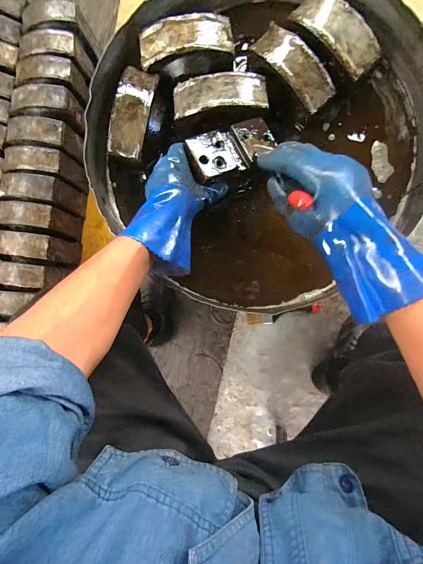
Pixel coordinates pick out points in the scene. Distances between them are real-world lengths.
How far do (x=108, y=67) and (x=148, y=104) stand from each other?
0.109 m

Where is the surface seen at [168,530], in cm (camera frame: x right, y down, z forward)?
(-3.1, 18.2, 20.9)

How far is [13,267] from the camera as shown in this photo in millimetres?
760

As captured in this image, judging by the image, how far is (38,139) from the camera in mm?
757

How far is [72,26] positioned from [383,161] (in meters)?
0.894

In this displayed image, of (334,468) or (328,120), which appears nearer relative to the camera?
(334,468)

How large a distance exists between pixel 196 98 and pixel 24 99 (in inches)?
22.82

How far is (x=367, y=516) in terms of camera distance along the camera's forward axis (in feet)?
0.951

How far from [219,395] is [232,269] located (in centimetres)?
42.2

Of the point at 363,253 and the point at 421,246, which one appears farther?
the point at 421,246

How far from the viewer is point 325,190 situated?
29.1cm

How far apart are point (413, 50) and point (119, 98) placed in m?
0.487

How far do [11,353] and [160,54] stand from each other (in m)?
0.516

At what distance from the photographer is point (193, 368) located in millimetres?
860

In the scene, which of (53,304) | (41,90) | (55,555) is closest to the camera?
(55,555)

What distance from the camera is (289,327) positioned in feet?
2.674

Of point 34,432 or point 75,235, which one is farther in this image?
point 75,235

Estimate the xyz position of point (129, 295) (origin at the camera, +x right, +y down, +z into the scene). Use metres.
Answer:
(-0.100, 0.016, 0.346)

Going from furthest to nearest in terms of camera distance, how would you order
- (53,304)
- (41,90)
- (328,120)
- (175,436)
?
1. (41,90)
2. (328,120)
3. (175,436)
4. (53,304)

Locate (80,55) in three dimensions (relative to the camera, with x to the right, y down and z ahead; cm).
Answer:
(-37.2, -64.2, 80.9)

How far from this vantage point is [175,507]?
0.227 meters

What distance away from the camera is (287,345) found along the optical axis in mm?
818

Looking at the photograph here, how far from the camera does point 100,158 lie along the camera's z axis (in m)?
0.531
